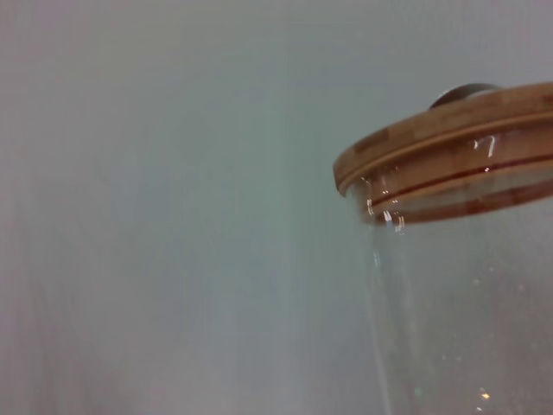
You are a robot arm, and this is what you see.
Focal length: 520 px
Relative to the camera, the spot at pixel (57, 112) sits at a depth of 54.3 cm.
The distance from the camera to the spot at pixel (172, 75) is 47.7 cm.
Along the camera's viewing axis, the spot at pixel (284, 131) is 41.4 cm out.
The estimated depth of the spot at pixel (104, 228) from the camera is 51.2 cm.
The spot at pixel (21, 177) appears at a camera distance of 56.3 cm.
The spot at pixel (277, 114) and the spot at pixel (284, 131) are 1.6 cm apart.
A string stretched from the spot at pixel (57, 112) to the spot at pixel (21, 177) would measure 8.3 cm.
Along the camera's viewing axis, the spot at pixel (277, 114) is 41.7 cm out.
